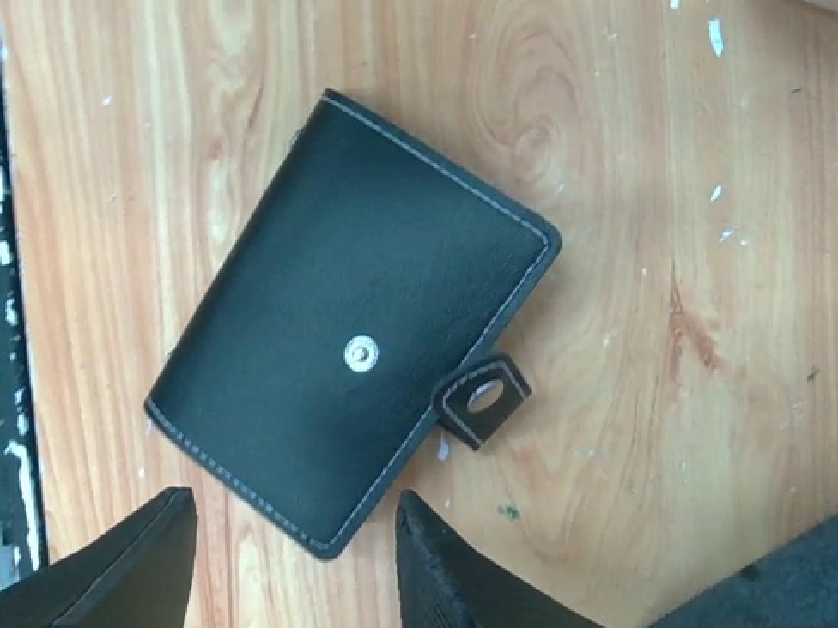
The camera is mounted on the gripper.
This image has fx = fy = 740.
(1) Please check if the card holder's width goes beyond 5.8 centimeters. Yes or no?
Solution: yes
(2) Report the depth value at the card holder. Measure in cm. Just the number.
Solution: 18.9
